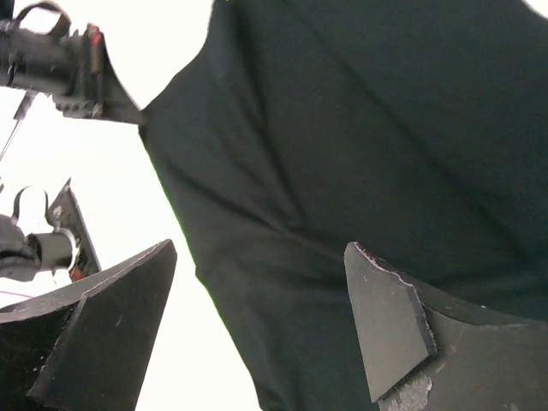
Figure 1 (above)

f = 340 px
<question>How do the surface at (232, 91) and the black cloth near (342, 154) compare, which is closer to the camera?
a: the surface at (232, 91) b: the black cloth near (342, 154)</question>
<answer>b</answer>
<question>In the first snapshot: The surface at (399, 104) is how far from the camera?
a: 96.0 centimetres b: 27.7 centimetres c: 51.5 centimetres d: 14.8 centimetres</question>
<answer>b</answer>
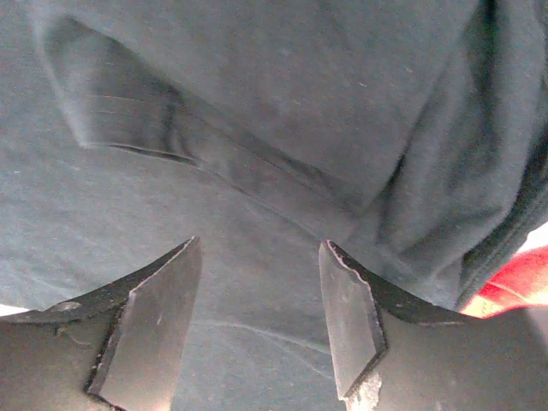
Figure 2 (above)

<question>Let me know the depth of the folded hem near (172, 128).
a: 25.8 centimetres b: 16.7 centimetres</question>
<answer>b</answer>
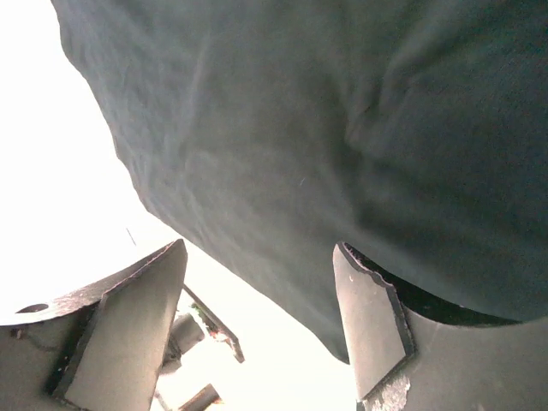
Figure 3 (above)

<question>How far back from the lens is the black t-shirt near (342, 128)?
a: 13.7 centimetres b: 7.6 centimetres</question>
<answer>a</answer>
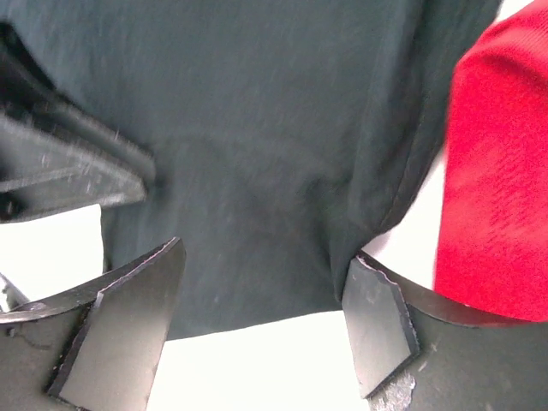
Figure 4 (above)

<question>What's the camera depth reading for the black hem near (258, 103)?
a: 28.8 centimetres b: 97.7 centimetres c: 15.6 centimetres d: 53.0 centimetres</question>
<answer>c</answer>
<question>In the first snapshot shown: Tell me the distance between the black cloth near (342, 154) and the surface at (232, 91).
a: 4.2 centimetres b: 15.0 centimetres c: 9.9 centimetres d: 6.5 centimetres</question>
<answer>b</answer>
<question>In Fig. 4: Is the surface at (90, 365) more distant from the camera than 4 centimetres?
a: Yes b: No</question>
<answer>a</answer>
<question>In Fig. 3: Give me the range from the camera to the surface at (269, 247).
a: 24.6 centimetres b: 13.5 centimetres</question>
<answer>a</answer>
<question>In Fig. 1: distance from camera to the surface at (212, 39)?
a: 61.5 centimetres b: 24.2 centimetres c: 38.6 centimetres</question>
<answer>c</answer>
